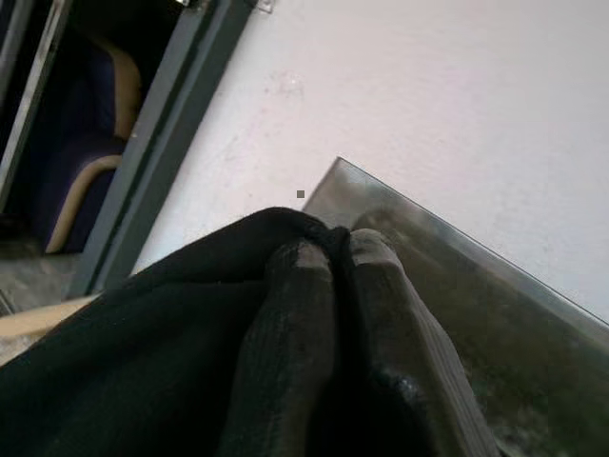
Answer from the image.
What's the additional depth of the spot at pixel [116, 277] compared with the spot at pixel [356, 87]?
approx. 26.2 cm

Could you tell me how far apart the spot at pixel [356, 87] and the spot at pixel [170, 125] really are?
approx. 33.7 cm

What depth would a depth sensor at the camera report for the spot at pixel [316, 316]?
approx. 6.4 cm

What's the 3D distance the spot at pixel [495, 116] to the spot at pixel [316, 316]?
approx. 40.0 cm

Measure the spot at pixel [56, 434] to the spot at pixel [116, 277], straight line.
approx. 73.7 cm

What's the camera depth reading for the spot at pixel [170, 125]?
approx. 64.7 cm

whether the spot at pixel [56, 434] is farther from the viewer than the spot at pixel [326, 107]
no

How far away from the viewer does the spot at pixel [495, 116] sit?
approx. 39.2 cm

